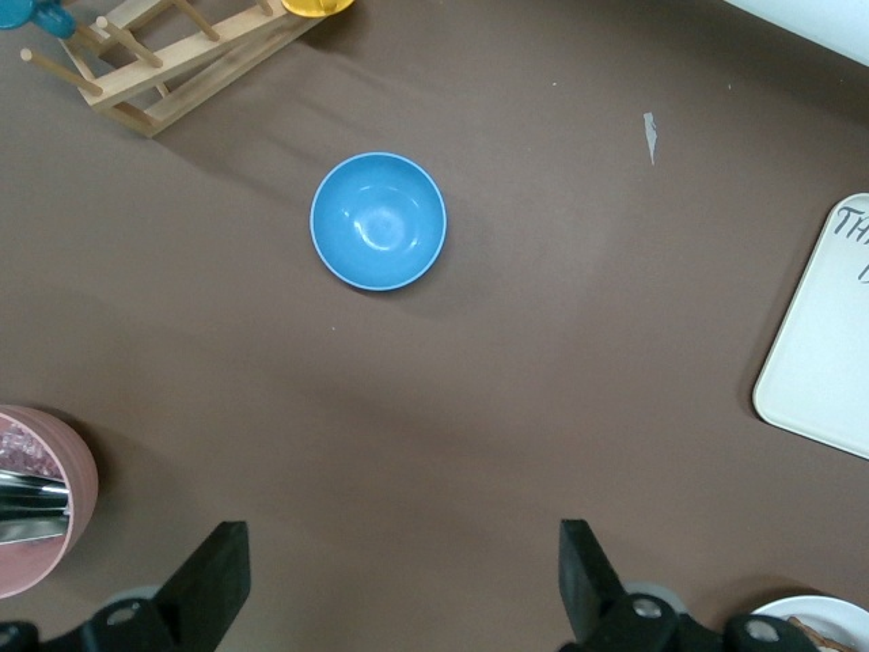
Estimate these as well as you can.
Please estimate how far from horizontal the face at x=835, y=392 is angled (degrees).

About 0 deg.

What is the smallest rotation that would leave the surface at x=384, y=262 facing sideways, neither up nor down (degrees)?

About 75 deg.

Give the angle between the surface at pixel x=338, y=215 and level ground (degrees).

About 34 deg.

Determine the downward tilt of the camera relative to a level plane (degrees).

About 85 deg.

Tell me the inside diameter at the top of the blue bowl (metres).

About 0.124 meters.

